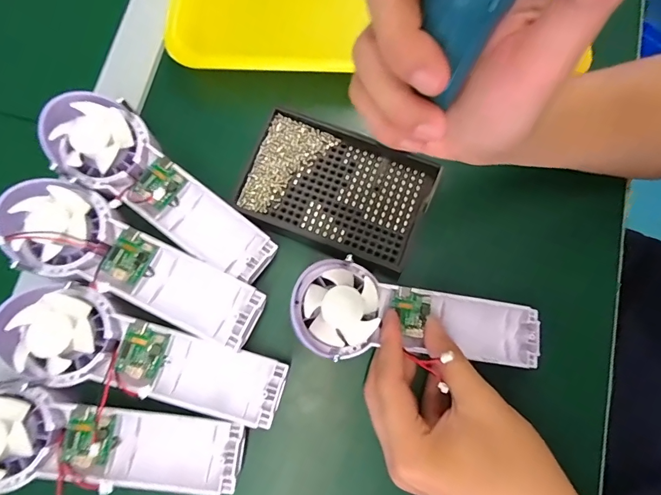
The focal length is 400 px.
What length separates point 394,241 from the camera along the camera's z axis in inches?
11.62

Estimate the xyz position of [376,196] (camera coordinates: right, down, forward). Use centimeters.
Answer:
(3.5, -3.8, 30.1)

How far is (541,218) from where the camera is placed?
33.7 cm

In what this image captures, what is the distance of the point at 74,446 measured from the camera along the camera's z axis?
0.809 feet

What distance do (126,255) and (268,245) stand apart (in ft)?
0.311

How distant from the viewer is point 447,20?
14.2 cm

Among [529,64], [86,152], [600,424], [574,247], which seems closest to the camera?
[529,64]

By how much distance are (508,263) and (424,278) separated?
0.242ft

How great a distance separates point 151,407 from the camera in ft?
0.821

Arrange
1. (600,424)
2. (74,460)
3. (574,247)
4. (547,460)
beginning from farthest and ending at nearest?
1. (574,247)
2. (600,424)
3. (74,460)
4. (547,460)

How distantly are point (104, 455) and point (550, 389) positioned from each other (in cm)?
32.8

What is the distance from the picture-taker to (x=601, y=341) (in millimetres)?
319

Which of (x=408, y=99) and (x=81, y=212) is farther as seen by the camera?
(x=81, y=212)

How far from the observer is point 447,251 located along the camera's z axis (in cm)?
36.4

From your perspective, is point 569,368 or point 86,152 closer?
point 86,152

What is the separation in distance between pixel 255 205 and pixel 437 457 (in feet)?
0.656

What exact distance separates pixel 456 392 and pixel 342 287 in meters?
0.092

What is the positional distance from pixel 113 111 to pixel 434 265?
284mm

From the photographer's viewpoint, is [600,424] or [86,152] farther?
[600,424]

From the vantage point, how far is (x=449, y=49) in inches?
5.94

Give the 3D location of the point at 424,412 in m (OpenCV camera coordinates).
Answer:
(0.063, 0.110, 0.266)

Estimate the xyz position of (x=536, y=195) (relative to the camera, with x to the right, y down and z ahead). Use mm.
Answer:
(173, -44, 334)

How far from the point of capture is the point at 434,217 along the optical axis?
14.26 inches
